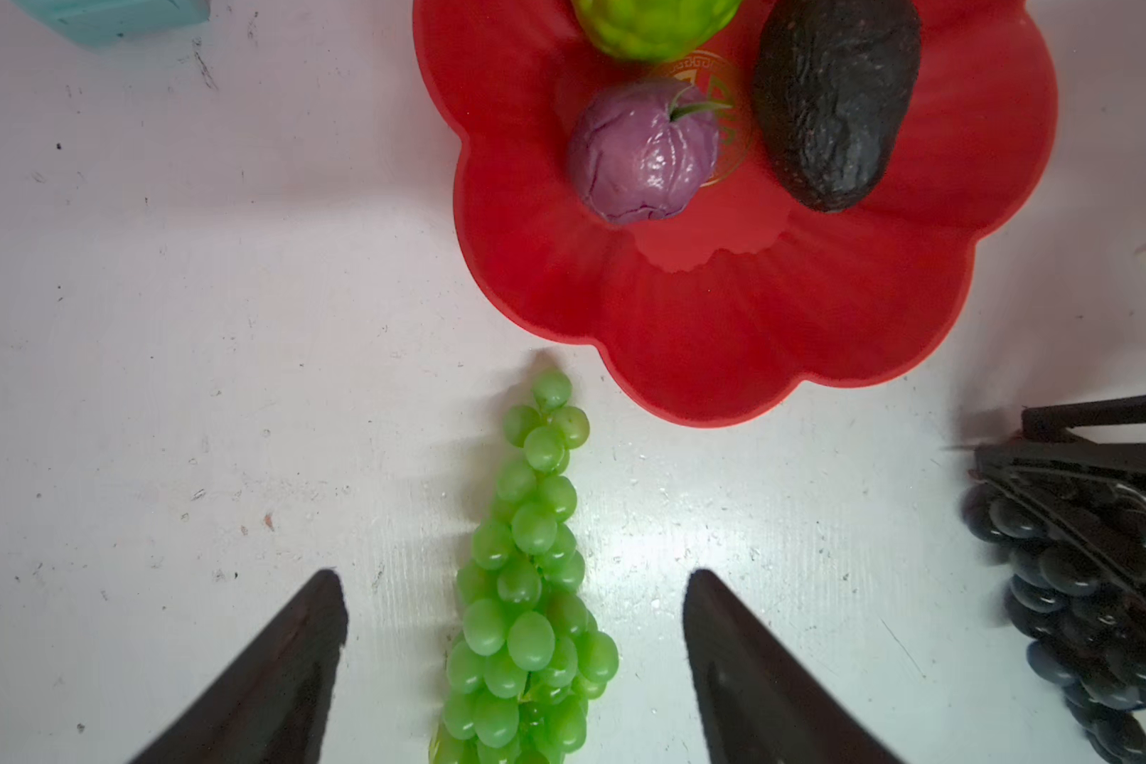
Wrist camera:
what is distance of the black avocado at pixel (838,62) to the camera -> 18.3 centimeters
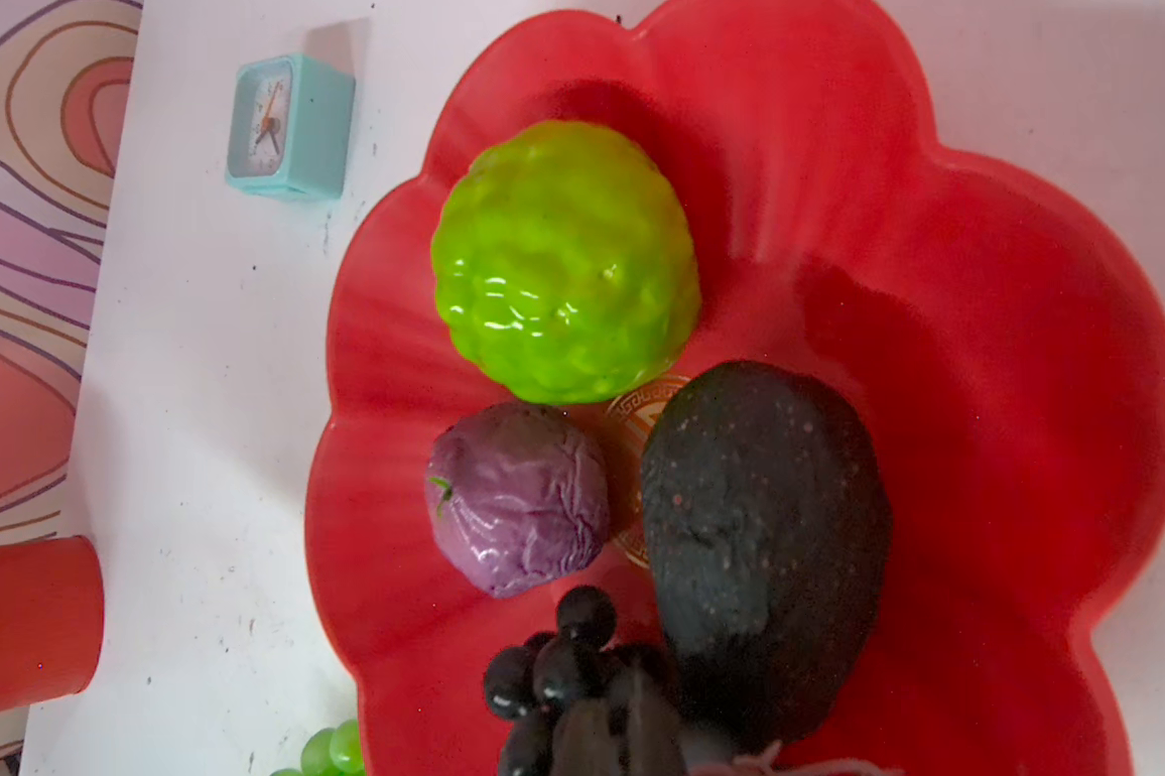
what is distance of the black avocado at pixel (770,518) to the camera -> 13.5 centimeters
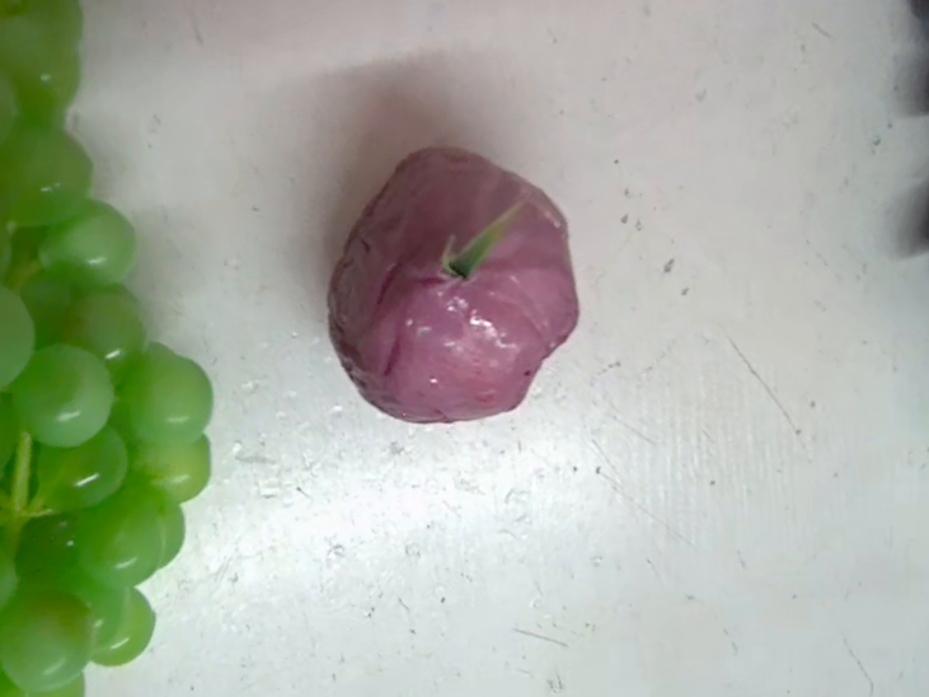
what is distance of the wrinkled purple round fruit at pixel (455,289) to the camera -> 17.6 centimeters
